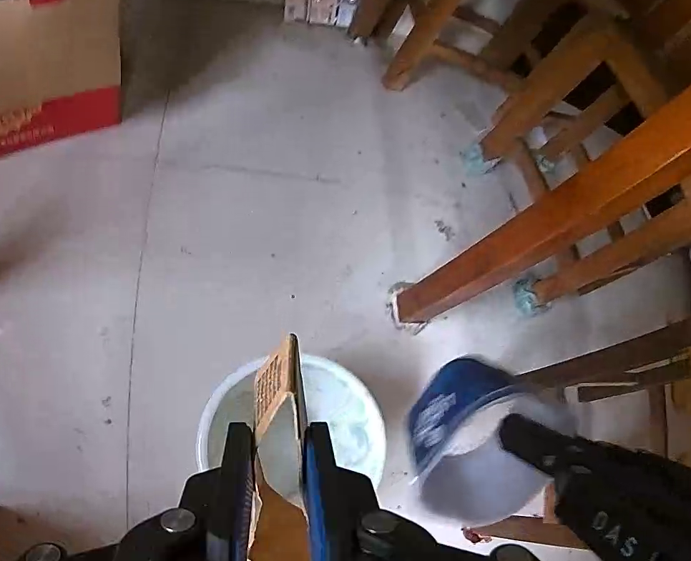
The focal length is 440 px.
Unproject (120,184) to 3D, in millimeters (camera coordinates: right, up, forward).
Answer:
(-329, 152, 585)

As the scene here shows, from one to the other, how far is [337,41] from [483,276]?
0.679 meters

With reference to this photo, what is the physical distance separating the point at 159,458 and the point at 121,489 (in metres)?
0.065

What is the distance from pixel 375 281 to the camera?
0.686 metres

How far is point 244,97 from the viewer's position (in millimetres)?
729

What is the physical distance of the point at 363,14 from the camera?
0.857 meters

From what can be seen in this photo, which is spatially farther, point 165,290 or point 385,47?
point 385,47

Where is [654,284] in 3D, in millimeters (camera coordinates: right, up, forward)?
(937, 19, 1083)

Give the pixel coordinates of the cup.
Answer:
[459,430]

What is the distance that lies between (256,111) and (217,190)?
0.620 feet

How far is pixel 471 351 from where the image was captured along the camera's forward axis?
2.327 feet

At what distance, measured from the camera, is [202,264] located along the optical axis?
23.22 inches

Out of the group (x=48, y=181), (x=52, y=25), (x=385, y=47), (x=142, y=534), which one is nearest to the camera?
(x=142, y=534)

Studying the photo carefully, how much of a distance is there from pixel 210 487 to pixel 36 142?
2.290 ft

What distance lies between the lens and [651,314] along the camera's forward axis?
1.021 m

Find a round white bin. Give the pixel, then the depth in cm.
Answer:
(351, 409), 44.0 cm

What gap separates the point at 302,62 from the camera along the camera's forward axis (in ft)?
2.686

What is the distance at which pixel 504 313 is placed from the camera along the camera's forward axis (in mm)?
769

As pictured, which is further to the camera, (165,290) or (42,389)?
(165,290)
